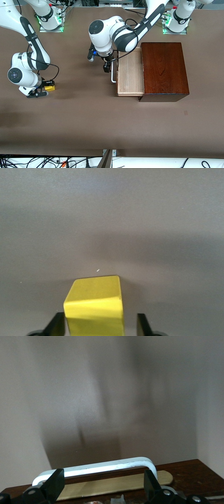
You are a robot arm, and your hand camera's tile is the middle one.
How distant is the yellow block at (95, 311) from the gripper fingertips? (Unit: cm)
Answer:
2.9
